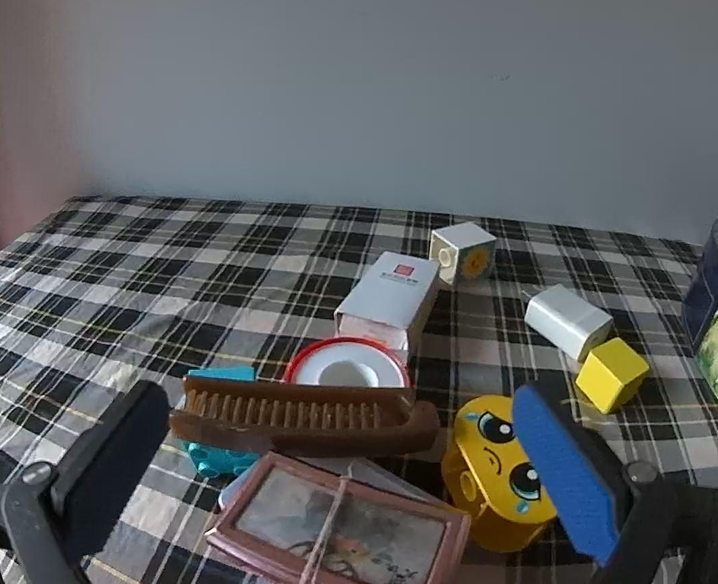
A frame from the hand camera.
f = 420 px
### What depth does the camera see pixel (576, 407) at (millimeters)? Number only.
192

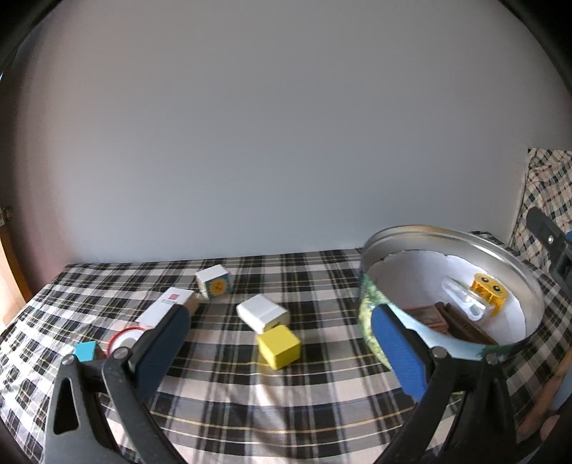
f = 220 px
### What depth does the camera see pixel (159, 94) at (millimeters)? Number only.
265

